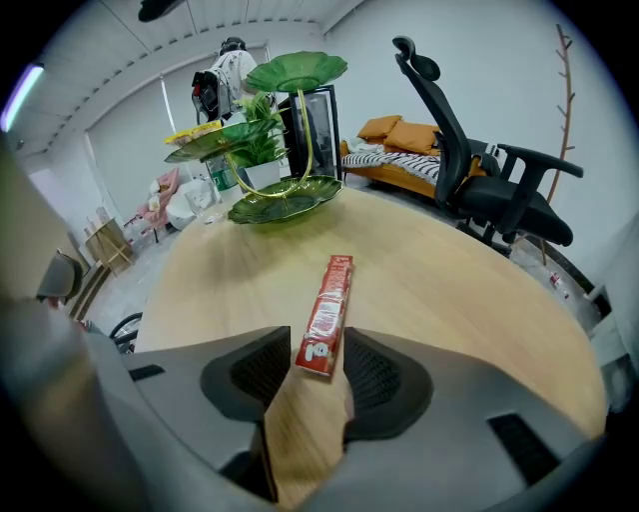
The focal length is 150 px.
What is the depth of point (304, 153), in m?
1.248
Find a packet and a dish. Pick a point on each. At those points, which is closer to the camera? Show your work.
Packet: at (325, 313), depth ~ 12.2 cm
Dish: at (284, 203), depth ~ 33.6 cm
Comparison: 12.2 < 33.6
Closer to the camera: packet
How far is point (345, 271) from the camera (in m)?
0.154
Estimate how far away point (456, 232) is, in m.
0.189
